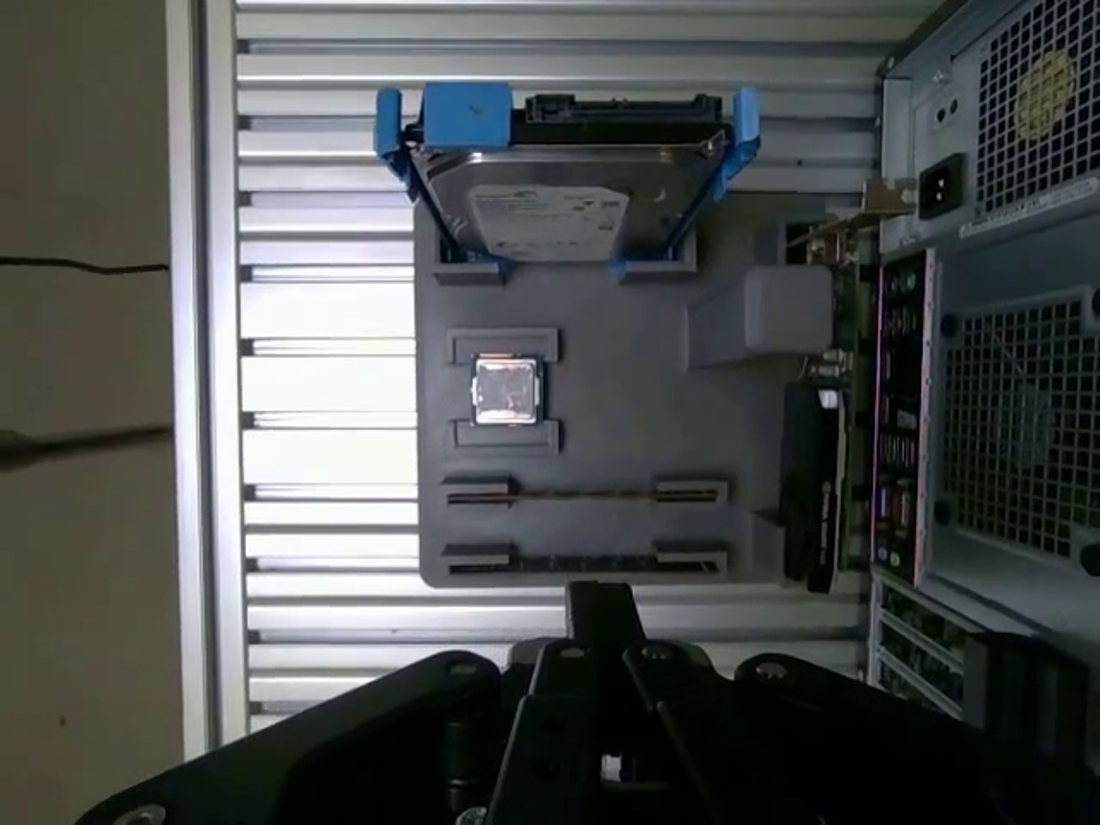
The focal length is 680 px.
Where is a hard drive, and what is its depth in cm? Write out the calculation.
Position in the image: (562, 179)
Endpoints: (393, 170), (732, 177)
Apparent size = sqrt((732 - 393)**2 + (177 - 170)**2) = 339 px
Actual size ~ 11.2 cm
Depth = focal length * actual size / apparent size = 680 * 11.2 / 339 = 22.5 cm
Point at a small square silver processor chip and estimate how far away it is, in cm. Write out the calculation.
Position in the image: (506, 387)
Endpoints: (471, 391), (540, 391)
Apparent size = 540 - 471 = 69 px
Actual size ~ 3.5 cm
Depth = focal length * actual size / apparent size = 680 * 3.5 / 69 = 34.5 cm
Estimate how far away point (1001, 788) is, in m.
0.08
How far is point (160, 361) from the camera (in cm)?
114.5
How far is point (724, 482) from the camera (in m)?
0.36
